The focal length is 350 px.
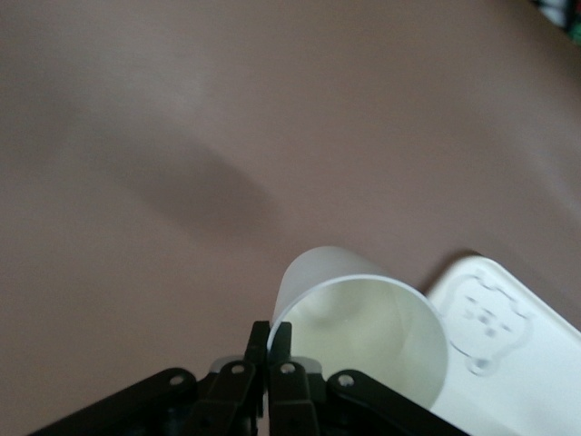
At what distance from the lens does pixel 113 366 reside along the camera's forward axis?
14.09 inches

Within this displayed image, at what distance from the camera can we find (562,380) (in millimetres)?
375

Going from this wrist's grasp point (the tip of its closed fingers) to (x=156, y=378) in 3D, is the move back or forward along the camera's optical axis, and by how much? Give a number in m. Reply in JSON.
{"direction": "back", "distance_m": 0.053}

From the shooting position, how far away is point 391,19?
1.075ft

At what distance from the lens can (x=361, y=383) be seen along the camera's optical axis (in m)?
0.108

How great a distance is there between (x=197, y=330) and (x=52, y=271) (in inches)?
6.06

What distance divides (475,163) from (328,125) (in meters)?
0.151

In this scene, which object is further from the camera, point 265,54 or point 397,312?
point 265,54

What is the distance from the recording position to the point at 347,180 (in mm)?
344

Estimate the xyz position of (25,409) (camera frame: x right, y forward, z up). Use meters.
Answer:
(-0.275, 0.360, -0.193)

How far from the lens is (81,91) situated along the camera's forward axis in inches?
12.80

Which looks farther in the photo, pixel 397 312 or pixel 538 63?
pixel 538 63

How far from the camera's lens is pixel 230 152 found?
1.104 feet

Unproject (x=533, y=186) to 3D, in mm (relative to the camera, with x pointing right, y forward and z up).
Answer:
(242, 352, 36)

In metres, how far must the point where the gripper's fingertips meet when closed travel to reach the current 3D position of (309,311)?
0.054

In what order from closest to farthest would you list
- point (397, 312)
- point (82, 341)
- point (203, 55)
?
1. point (397, 312)
2. point (203, 55)
3. point (82, 341)

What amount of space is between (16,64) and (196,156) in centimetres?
18.1

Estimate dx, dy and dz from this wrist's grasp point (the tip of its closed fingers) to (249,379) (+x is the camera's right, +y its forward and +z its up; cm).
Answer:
(-0.4, -5.1, 1.1)

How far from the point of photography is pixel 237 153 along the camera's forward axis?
0.337 metres

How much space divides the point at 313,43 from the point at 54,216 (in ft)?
0.980

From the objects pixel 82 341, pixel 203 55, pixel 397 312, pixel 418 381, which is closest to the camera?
pixel 418 381

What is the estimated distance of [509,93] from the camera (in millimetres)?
340

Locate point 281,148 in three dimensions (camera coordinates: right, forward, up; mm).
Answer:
(-11, 338, 70)

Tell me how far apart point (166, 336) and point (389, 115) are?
312 mm

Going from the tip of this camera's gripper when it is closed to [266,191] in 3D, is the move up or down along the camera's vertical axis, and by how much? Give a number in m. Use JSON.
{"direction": "up", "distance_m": 0.092}

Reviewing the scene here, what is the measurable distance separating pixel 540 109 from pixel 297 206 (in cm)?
25.8
